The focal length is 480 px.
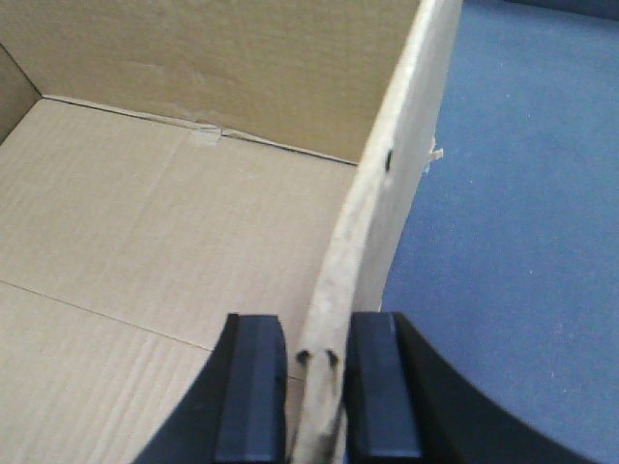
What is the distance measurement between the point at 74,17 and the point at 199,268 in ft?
0.575

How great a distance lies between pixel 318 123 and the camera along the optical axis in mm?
316

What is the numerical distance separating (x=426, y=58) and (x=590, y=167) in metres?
0.513

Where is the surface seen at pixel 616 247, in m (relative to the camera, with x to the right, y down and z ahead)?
(0.318, 0.034, 0.498)

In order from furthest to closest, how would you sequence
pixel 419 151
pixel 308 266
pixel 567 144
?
pixel 567 144 > pixel 308 266 > pixel 419 151

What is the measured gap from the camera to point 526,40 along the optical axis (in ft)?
2.309

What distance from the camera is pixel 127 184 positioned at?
1.128 ft

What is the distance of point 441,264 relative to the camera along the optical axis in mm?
474

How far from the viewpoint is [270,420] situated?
0.077m

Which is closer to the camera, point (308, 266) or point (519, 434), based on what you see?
point (519, 434)

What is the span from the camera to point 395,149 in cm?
12.1

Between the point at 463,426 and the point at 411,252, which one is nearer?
the point at 463,426

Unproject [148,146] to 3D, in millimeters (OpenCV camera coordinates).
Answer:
(-120, -51, 359)

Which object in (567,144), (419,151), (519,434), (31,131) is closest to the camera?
(519,434)

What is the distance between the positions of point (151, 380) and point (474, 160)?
0.427 meters

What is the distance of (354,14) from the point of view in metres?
0.234

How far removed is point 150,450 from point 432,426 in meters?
0.041

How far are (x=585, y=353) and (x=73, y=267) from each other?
17.07 inches

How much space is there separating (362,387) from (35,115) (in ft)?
1.293

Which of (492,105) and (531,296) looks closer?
(531,296)

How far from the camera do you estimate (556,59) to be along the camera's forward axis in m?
0.681

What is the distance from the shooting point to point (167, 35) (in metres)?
0.290

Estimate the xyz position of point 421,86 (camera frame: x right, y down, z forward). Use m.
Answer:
(0.034, -0.039, 0.147)
